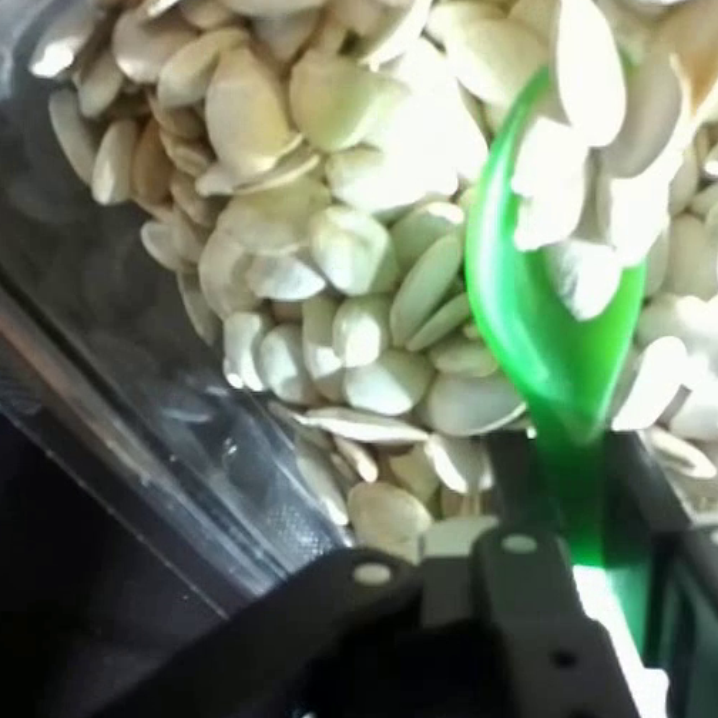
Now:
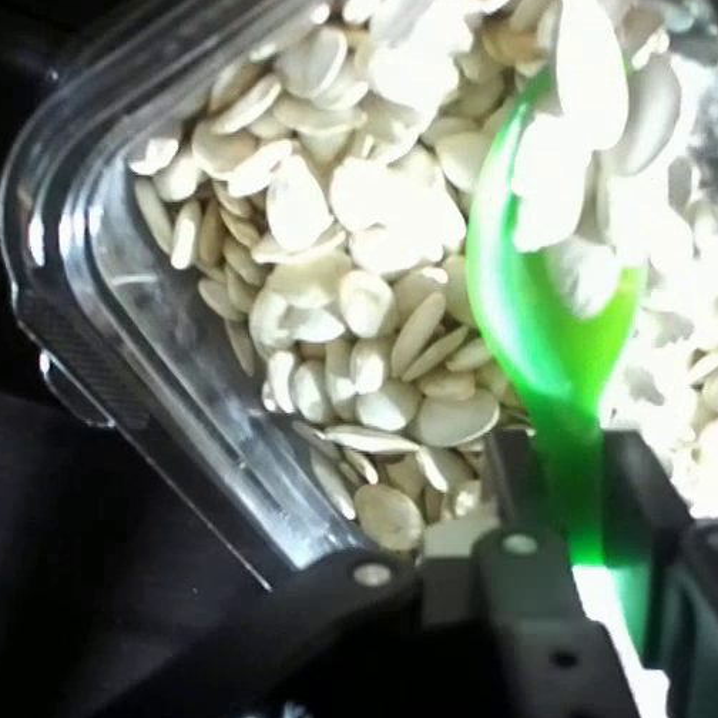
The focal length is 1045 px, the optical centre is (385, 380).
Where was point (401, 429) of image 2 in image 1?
[404, 413]
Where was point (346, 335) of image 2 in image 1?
[328, 292]
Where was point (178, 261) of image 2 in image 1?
[102, 195]
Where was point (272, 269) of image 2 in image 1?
[224, 205]
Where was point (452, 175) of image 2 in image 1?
[470, 82]
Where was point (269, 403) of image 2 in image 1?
[234, 379]
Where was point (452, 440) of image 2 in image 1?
[471, 428]
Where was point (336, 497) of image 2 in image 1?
[324, 498]
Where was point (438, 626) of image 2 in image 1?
on the gripper
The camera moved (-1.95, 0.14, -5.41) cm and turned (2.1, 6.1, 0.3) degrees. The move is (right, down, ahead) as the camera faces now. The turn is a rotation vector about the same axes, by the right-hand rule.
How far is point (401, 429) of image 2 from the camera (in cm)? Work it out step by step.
In image 1: (404, 413)
Lens distortion: small
With the camera's turn undone = (404, 413) rotated by (-2.1, -6.1, -0.3) degrees = (293, 452)
Shift in x = 293 - 401 = -108 px
Pixels from centre = 293 - 385 = -92 px
Depth = (focal length * move right - pixels from centre * move ahead) / shift = (1045 * (-1.95) - (-92) * (-5.41)) / (-108) = (-2037.75 - 497.72) / (-108) = -2535.47 / (-108) = 23.5 cm
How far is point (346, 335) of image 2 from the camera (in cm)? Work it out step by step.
In image 1: (328, 292)
Lens distortion: small
With the camera's turn undone = (328, 292) rotated by (-2.1, -6.1, -0.3) degrees = (215, 330)
Shift in x = 215 - 346 = -131 px
Pixels from centre = 215 - 385 = -170 px
Depth = (focal length * move right - pixels from centre * move ahead) / shift = (1045 * (-1.95) - (-170) * (-5.41)) / (-131) = (-2037.75 - 919.7) / (-131) = -2957.45 / (-131) = 22.6 cm
